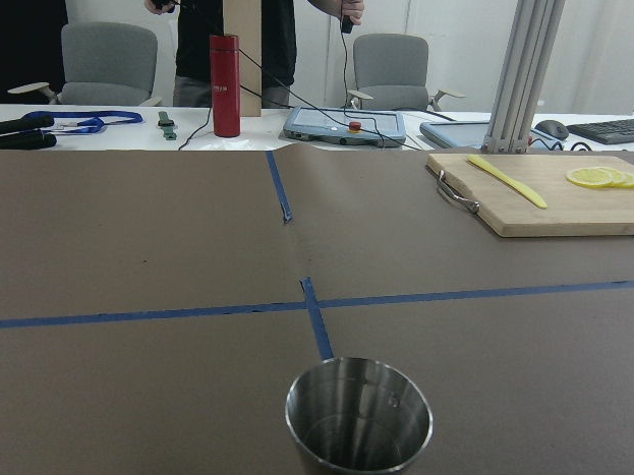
point 396,39 depth (from camera) (meters):
2.38
nearer item, point 317,60 vs point 152,310:
point 152,310
depth at point 407,380 (meters):
0.17
closer one (point 535,39, point 153,394):
point 153,394
point 389,79 camera range (meters):
2.45
